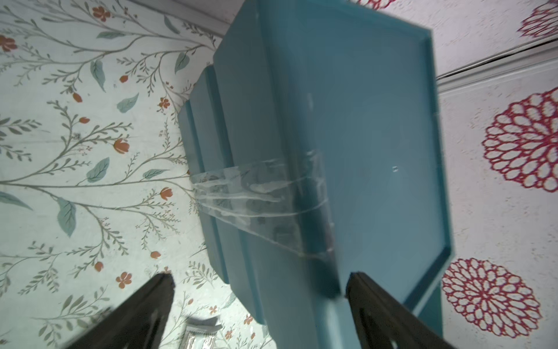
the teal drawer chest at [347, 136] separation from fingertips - 8.5 centimetres
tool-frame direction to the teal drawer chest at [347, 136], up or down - up
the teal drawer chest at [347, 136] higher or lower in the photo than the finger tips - higher
